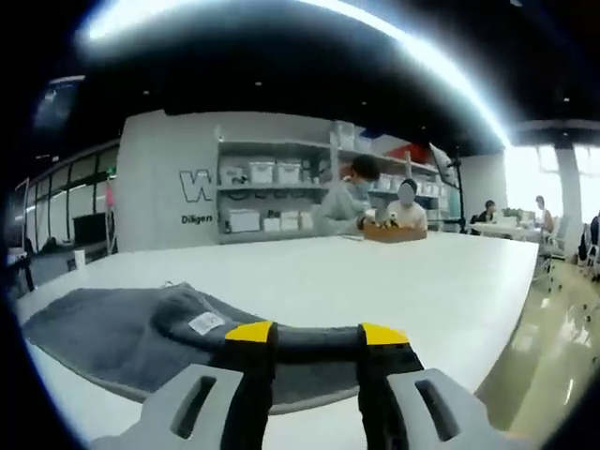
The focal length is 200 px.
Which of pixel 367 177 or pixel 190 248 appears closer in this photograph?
pixel 190 248

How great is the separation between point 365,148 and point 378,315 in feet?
9.700

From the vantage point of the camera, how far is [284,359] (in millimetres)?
187

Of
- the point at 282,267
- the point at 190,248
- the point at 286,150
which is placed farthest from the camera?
the point at 286,150

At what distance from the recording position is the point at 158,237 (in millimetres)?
2175

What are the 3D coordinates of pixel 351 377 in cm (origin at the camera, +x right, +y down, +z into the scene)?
(3.9, 14.2, 15.6)

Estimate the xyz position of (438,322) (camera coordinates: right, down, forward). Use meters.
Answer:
(0.191, 0.134, 0.232)

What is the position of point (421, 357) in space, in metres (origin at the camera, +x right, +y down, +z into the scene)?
(0.127, 0.143, 0.170)

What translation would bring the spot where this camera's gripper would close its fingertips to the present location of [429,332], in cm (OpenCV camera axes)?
(15.3, 8.2, 8.7)

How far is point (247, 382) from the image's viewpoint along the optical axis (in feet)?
0.175

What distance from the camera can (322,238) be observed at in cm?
127.1

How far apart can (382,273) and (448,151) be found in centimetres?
564.4

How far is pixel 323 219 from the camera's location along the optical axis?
1.392 meters

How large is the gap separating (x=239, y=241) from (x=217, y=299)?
7.604 ft

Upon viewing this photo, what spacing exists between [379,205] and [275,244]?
2.793 m

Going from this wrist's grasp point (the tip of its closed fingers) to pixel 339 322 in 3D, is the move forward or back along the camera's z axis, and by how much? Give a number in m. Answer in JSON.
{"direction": "forward", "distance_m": 0.148}

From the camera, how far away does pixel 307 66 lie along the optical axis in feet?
5.786

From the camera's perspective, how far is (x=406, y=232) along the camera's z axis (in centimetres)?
101.0

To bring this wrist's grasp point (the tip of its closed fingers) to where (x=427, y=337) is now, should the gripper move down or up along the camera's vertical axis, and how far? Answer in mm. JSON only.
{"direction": "down", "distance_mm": 83}

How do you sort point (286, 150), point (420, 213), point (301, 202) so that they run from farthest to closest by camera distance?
point (301, 202) > point (286, 150) > point (420, 213)

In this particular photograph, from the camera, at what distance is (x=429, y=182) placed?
11.372ft

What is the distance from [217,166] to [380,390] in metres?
2.344

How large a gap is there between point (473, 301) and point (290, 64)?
264.7cm

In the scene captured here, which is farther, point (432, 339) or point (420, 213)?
point (420, 213)

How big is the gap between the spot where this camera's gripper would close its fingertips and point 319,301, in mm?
241

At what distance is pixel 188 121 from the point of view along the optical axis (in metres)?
2.175

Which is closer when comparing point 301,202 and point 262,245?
point 262,245
